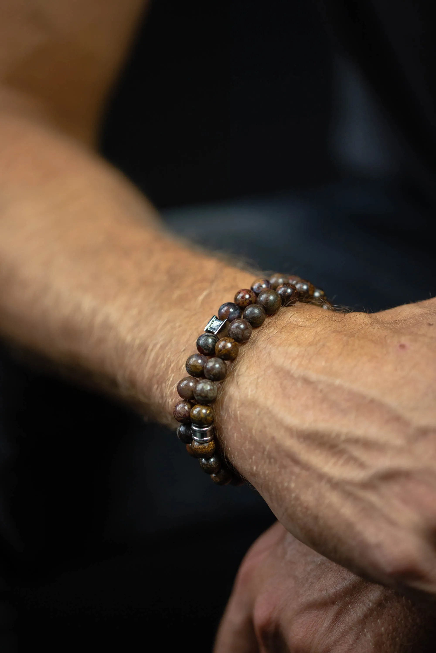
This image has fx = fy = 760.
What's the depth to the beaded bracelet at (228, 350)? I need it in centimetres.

24.9cm

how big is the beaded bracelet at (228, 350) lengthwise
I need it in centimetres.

6.6cm

